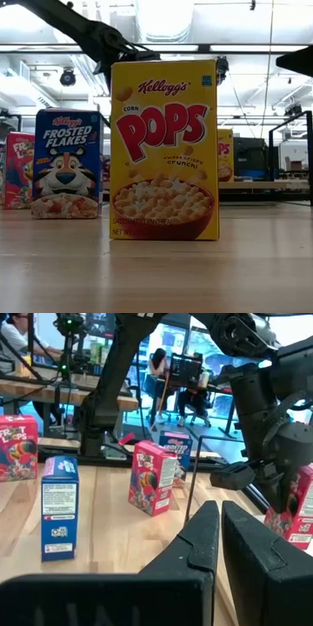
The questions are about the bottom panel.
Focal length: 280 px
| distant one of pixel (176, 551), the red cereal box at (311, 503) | red cereal box at (311, 503) |
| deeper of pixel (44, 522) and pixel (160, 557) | pixel (44, 522) |
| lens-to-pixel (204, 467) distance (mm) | 772 |
